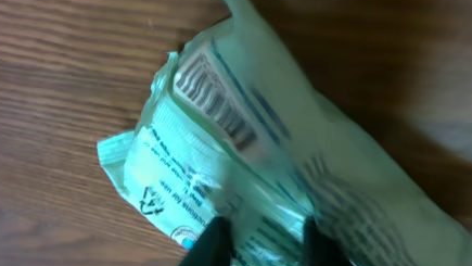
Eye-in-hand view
Q1. Distance and direction, both horizontal and vertical, from the gripper's aim to the green packet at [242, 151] in centimeters?
A1. 1 cm to the left and 3 cm up

